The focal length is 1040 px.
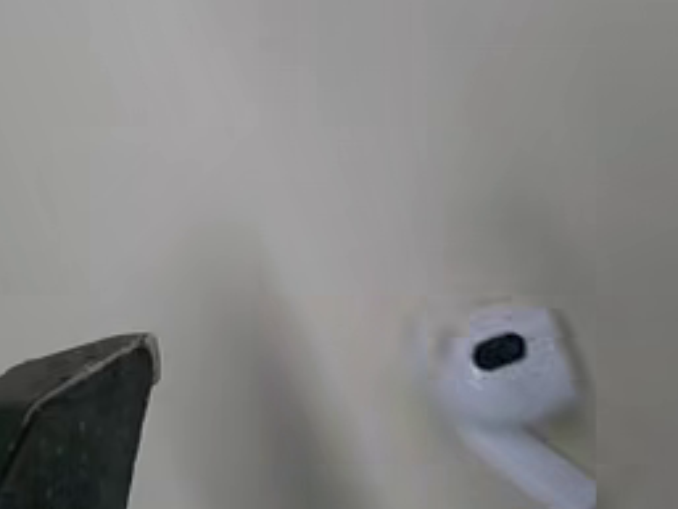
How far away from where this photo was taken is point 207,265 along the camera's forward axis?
0.435ft

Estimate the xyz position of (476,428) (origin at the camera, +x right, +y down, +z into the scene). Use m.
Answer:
(0.018, 0.022, 0.131)

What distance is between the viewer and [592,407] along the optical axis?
0.420ft

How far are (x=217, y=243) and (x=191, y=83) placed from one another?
2.0 centimetres

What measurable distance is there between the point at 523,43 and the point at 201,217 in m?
0.046

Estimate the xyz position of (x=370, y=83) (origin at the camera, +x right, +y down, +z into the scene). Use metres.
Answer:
(0.004, -0.021, 0.126)

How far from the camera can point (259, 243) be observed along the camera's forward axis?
0.131 meters

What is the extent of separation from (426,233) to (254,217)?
0.071 feet

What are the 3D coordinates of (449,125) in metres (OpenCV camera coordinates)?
(0.014, -0.016, 0.126)

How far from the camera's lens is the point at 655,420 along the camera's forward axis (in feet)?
0.416

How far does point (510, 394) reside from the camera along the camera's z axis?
129 mm

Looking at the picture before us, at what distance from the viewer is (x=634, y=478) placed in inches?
5.06

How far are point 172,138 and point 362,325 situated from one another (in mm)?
33

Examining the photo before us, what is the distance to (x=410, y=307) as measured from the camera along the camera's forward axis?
0.425 feet

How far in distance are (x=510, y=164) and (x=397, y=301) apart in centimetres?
2.2

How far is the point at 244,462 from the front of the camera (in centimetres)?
13.6

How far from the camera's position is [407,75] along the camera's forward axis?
0.125 metres
